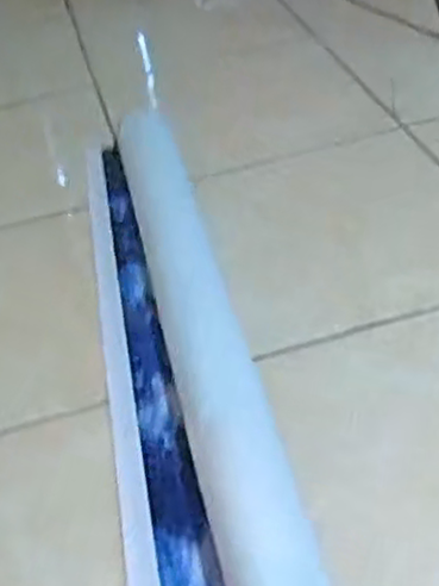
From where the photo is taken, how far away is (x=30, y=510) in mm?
804

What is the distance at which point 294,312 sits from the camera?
96.9cm

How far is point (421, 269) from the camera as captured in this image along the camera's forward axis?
3.327 ft

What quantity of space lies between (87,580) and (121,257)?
19.37 inches

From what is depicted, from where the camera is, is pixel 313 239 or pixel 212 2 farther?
pixel 212 2

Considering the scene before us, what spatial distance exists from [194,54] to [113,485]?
1099 millimetres

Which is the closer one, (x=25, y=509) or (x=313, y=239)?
(x=25, y=509)

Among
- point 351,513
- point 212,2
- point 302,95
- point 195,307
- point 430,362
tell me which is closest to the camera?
point 351,513

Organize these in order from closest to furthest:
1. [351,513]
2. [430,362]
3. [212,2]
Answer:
[351,513], [430,362], [212,2]

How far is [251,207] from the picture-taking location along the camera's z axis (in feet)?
3.444

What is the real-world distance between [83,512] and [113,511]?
3.0 centimetres

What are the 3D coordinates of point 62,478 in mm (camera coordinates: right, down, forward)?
(-148, 175, 819)

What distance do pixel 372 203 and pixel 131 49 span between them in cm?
94.7

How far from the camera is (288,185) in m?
1.082

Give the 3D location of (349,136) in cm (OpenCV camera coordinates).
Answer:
(24.1, -28.9, 160.8)

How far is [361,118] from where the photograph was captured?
156.8 cm

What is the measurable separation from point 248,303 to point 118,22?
110.5 centimetres

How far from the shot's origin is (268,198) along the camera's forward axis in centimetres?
106.7

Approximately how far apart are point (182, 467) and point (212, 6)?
130.8 centimetres

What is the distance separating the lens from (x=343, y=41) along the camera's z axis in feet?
5.036

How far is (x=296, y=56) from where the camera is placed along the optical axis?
5.011 feet

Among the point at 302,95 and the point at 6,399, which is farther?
the point at 302,95

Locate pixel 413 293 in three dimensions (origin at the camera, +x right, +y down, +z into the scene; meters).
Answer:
(0.227, 0.001, 1.000)
